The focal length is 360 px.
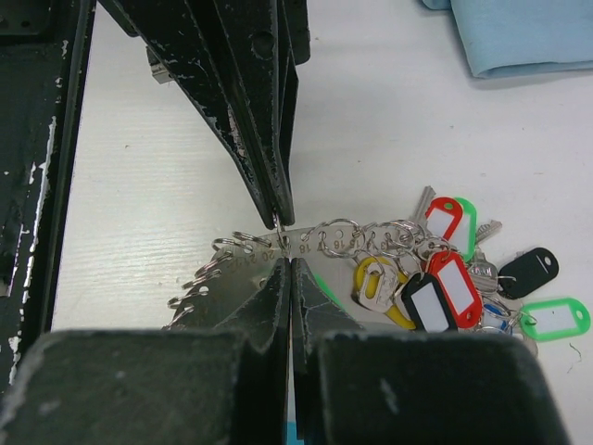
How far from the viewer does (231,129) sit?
0.451 ft

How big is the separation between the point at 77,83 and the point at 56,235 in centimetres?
11.6

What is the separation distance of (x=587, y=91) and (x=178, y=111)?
0.326 meters

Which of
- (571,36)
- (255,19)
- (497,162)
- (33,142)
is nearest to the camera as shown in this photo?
(255,19)

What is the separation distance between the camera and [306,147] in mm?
253

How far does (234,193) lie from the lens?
23.6 centimetres

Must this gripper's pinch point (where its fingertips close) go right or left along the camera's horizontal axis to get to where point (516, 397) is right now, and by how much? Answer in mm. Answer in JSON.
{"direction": "right", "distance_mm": 21}

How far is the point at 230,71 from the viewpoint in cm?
12.5

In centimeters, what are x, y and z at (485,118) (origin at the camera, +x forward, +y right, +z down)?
(27.5, 14.5, -8.1)

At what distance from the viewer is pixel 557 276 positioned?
0.233 metres

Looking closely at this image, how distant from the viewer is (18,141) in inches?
9.24

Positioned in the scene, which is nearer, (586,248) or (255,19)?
(255,19)

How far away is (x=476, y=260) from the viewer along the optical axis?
0.229 metres

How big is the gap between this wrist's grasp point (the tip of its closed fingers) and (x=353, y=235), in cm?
5.0

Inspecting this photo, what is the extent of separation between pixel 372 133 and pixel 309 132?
4.7 centimetres

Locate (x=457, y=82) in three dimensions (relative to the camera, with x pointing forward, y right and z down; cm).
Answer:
(28.5, 12.8, -11.2)

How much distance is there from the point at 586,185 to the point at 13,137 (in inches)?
15.71

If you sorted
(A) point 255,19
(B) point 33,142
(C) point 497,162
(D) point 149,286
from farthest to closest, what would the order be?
(C) point 497,162
(B) point 33,142
(D) point 149,286
(A) point 255,19

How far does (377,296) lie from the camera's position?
0.598ft

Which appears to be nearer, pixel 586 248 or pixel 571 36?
pixel 586 248

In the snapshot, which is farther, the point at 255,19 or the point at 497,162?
the point at 497,162

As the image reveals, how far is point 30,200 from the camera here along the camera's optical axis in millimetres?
222

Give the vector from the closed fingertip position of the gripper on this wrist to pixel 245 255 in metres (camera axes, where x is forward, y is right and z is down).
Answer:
(0.020, -0.022, -0.002)

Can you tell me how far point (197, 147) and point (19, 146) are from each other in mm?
114

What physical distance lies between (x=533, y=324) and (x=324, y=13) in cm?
27.9

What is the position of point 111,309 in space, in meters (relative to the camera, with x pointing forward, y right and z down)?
(0.204, -0.105, 0.049)

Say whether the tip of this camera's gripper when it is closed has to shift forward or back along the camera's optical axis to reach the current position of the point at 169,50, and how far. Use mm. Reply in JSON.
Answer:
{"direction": "back", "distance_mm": 34}
